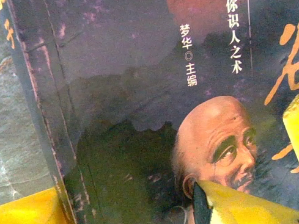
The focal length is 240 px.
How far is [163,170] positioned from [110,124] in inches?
1.13

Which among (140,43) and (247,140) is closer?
(140,43)

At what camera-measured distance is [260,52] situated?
9.8 centimetres

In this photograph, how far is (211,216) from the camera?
0.235 feet

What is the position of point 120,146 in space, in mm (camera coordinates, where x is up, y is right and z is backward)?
(-11, -10, -80)

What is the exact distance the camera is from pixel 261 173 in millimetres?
115

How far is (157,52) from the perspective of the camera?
7.9 centimetres

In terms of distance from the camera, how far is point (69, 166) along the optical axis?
7.3 cm

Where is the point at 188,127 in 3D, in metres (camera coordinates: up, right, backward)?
(-0.006, 0.015, -0.092)

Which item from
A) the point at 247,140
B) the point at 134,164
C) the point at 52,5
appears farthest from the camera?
the point at 247,140

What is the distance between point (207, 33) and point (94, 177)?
63mm

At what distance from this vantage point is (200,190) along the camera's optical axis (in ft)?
0.272

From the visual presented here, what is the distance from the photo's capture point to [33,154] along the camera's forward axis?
0.294 feet

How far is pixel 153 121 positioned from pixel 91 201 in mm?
34

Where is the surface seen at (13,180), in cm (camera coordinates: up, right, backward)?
(-2.6, -5.2, -8.9)

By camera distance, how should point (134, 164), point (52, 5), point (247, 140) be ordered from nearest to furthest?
point (52, 5)
point (134, 164)
point (247, 140)

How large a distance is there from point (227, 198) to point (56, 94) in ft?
0.200

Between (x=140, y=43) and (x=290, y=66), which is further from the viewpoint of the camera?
(x=290, y=66)

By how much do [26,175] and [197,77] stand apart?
0.075 metres

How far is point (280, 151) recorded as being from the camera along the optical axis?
0.117m

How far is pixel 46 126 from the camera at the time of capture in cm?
6.7
